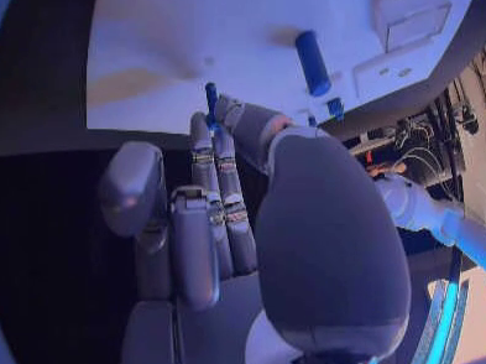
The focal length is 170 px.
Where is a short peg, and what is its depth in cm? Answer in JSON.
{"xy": [312, 62], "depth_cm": 9.9}
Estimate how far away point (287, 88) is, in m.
0.188
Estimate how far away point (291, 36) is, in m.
0.114
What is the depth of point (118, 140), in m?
0.162
